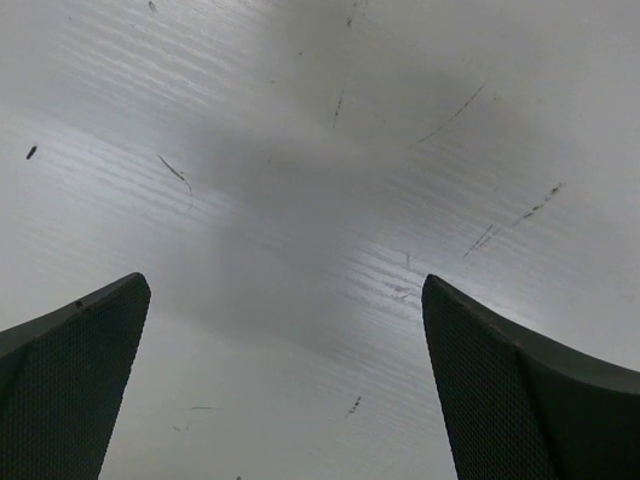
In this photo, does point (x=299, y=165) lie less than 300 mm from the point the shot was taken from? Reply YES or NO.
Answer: YES
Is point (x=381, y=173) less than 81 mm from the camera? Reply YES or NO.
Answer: NO
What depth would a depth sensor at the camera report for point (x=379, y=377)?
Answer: 232 mm
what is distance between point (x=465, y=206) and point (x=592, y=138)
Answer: 52 mm
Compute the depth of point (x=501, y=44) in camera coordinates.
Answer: 165 mm
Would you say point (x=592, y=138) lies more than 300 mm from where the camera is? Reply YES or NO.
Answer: NO
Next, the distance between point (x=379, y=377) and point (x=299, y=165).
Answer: 114 mm
